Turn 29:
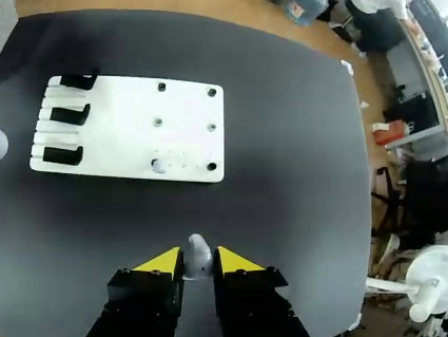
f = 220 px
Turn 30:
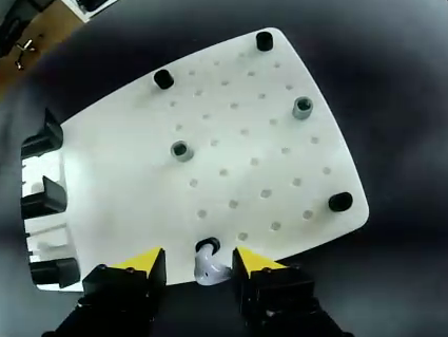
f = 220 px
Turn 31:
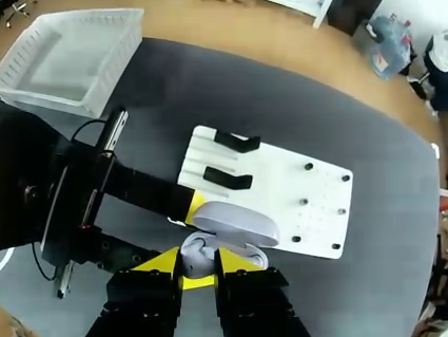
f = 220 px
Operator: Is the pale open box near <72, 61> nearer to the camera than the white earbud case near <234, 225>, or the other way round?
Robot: white earbud case
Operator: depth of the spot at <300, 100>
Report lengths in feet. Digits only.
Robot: 1.3
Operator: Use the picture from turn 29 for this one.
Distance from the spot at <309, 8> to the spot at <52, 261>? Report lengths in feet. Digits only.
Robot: 6.9
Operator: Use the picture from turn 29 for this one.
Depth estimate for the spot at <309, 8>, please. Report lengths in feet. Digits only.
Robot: 4.6
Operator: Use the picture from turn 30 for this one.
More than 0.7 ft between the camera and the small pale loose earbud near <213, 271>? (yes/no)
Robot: no
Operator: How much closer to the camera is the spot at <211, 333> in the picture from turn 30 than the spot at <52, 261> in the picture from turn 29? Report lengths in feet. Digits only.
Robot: 0.4
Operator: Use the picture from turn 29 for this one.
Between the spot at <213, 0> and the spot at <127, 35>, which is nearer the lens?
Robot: spot at <127, 35>
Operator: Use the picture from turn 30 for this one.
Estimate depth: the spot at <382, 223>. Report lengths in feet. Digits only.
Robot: 0.4
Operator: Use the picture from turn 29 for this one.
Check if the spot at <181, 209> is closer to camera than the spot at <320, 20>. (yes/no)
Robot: yes
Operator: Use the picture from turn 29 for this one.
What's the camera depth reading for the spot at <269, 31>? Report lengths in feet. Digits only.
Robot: 4.8
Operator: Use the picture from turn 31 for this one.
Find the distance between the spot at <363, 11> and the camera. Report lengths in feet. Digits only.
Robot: 4.3
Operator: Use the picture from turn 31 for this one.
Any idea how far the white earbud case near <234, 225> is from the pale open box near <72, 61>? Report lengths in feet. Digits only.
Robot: 1.7
